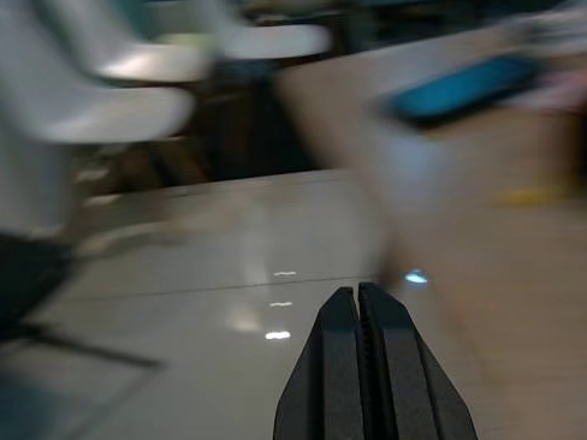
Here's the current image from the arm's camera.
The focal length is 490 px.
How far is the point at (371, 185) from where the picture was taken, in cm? ~36.1cm.
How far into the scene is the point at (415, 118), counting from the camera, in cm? ~42.7cm.
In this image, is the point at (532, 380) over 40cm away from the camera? No.
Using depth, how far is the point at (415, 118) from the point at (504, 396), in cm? ~27.3cm.
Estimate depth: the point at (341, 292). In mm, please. ~103mm.
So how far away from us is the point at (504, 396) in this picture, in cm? ~20.7cm.
